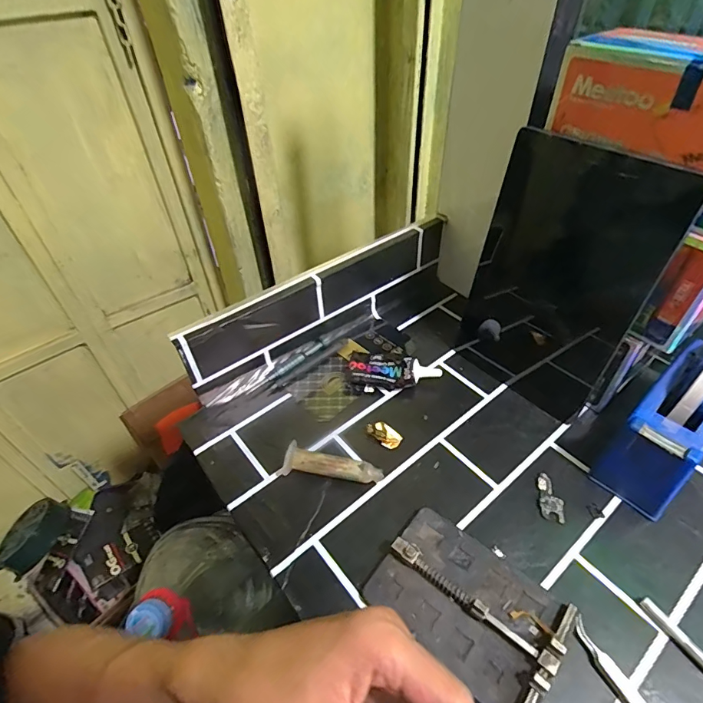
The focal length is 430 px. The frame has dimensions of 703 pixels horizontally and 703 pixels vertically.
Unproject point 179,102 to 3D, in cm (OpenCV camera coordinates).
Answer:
(-31.9, -46.2, 80.6)

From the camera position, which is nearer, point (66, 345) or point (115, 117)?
point (115, 117)

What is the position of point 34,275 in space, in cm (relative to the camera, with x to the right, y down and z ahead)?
(-58.2, -14.0, 79.7)

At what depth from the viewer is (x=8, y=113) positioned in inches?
24.66

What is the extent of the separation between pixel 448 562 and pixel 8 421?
0.96m

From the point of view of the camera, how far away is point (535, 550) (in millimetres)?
346

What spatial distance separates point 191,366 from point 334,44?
26.28 inches

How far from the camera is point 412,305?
23.56 inches

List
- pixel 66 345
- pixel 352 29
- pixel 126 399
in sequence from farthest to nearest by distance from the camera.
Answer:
1. pixel 126 399
2. pixel 66 345
3. pixel 352 29

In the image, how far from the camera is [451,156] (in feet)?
1.67

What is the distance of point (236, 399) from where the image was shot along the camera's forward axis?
0.46 metres

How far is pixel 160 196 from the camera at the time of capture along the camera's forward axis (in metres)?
0.90

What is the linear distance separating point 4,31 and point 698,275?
2.914 ft

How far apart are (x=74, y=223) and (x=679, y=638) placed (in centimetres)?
101.1

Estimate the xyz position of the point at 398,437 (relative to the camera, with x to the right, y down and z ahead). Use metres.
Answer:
(0.046, 0.084, 0.421)

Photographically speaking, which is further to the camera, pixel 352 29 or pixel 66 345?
pixel 66 345

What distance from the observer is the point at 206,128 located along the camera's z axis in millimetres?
711

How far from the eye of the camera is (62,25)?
0.67 meters

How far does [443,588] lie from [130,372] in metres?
0.93

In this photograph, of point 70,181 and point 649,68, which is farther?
point 70,181

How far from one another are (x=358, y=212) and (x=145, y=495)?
2.786 feet

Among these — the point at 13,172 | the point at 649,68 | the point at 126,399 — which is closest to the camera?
the point at 649,68

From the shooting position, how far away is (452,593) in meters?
0.31
